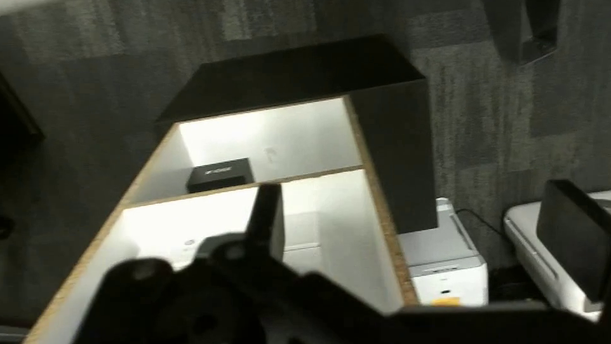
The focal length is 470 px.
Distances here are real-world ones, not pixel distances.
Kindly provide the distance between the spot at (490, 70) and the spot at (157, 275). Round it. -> 134 centimetres
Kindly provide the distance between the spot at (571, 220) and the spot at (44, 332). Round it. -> 40 centimetres
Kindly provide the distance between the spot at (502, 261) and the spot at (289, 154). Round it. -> 105 centimetres
